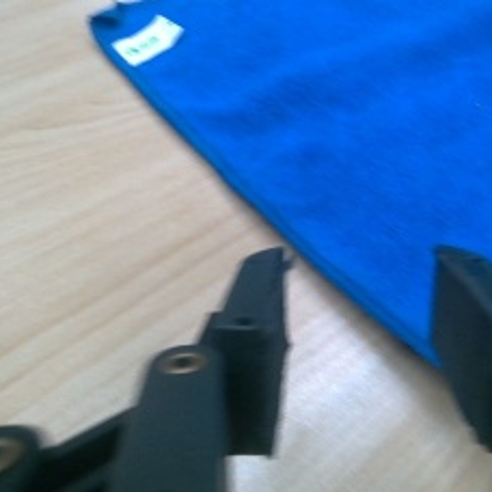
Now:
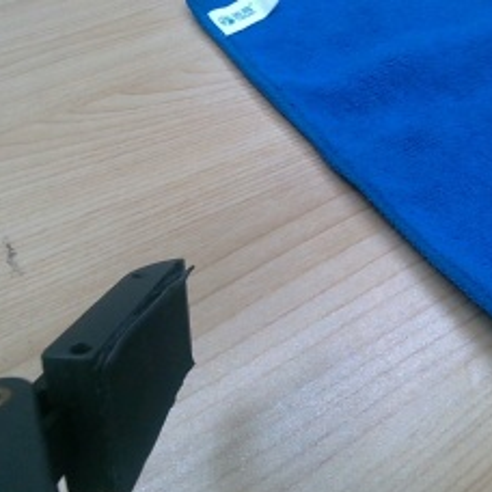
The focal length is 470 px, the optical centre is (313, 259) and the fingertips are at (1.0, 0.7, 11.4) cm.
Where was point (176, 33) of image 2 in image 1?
[83, 66]
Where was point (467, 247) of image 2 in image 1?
[354, 252]
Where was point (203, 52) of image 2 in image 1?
[110, 84]
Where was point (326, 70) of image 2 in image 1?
[228, 93]
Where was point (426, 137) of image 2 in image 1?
[319, 151]
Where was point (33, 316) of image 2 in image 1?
out of view
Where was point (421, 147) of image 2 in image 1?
[315, 162]
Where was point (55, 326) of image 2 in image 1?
out of view
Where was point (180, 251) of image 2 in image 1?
[84, 279]
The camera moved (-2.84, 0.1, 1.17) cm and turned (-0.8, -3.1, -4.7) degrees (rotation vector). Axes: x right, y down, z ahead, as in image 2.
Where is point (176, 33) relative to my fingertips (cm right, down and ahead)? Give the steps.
In image 1: (83, 66)
Lens distortion: small
With the camera's turn undone = (83, 66) rotated by (0.8, 3.1, 4.7) degrees = (129, 46)
Shift in x = 129 - 176 = -47 px
Pixels from centre = 129 - 313 = -184 px
Depth = (focal length · move right - pixels from centre · move ahead) / shift = (470 · (-2.84) - (-184) · 1.17) / (-47) = (-1334.8 - (-215.28)) / (-47) = -1119.52 / (-47) = 23.8 cm
Right of the camera = (x - centre x) · depth / focal length = (176 - 313) · 23.8 / 470 = -6.9 cm
Down from the camera = (y - centre y) · depth / focal length = (33 - 259) · 23.8 / 470 = -11.4 cm
From the fingertips = (right, down, depth) - fingertips = (-6.9, -11.4, 23.8) - (1.0, 0.7, 11.4) = (-7.9, -12.1, 12.4) cm
Is that point where the fingertips would close? no
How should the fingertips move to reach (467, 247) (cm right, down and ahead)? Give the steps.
In image 1: (354, 252)
Lens distortion: small
With the camera's turn undone = (354, 252) rotated by (0.8, 3.1, 4.7) degrees = (380, 250)
Shift in x = 380 - 467 = -87 px
Pixels from centre = 380 - 313 = 67 px
Depth = (focal length · move right - pixels from centre · move ahead) / shift = (470 · (-2.84) - 67 · 1.17) / (-87) = (-1334.8 - 78.39) / (-87) = -1413.19 / (-87) = 16.2 cm
Right of the camera = (x - centre x) · depth / focal length = (467 - 313) · 16.2 / 470 = 5.3 cm
Down from the camera = (y - centre y) · depth / focal length = (247 - 259) · 16.2 / 470 = -0.4 cm
From the fingertips = (right, down, depth) - fingertips = (5.3, -0.4, 16.2) - (1.0, 0.7, 11.4) = (4.3, -1.1, 4.8) cm
Is that point where the fingertips would close? no
